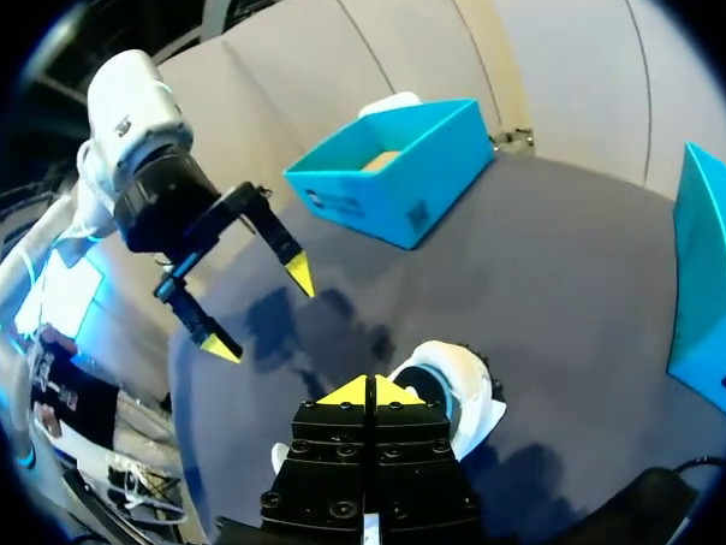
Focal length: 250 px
Going by depth from the camera, is the spot at (259, 94) the nearer one relative to the spot at (345, 179)? no
Estimate depth: the spot at (436, 236). (in cm) 38.6
Which of the spot at (247, 123) and the spot at (474, 129) is at the front, depth-wise? spot at (474, 129)
From the viewpoint of this shot, is the spot at (322, 332) under 50 cm away? yes
Depth of the spot at (432, 171) from the viewer? (in cm) 35.7
